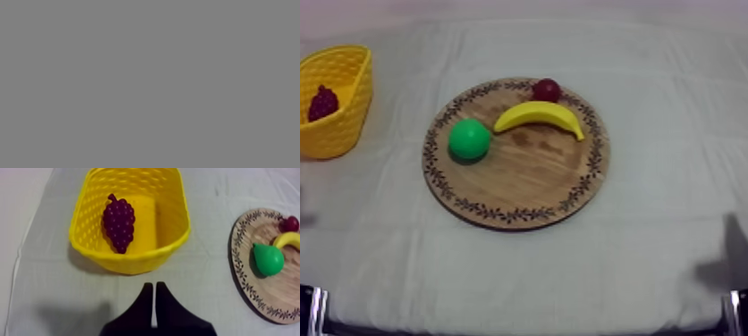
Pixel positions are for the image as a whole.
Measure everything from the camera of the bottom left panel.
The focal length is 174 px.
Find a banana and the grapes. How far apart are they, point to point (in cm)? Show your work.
Banana: at (289, 238), depth: about 33.9 cm
Grapes: at (119, 221), depth: about 33.6 cm
Difference across the image: about 42.5 cm
Depth difference = 33.9 - 33.6 = 0.3 cm
Total distance = sqrt(difference across the image^2 + depth difference^2) = sqrt(42.5^2 + 0.3^2) = 42.5 cm
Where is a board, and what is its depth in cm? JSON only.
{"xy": [277, 291], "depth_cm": 31.9}
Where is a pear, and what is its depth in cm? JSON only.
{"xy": [268, 259], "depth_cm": 29.8}
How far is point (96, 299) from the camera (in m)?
0.319
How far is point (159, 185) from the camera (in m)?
0.382
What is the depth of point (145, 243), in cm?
36.9
